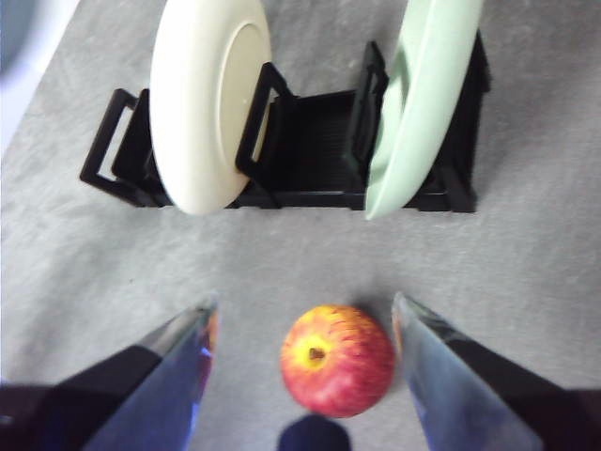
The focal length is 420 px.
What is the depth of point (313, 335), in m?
0.27
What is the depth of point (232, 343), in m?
0.38
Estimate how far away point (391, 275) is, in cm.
33.0
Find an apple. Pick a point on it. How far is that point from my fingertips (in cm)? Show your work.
Where the fingertips would meet: pixel (307, 305), depth ~ 13.4 cm
Apple: pixel (336, 359), depth ~ 25.9 cm
Ahead = object depth - fingertip depth = 25.9 - 13.4 = 12.5 cm
Right of the fingertips ~ 1.8 cm
Down from the fingertips ~ 5.7 cm
Straight-line distance = sqrt(ahead**2 + right**2 + down**2) = sqrt(12.5**2 + 1.8**2 + 5.7**2) = 13.9 cm
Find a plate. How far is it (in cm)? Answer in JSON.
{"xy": [211, 46], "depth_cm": 27.7}
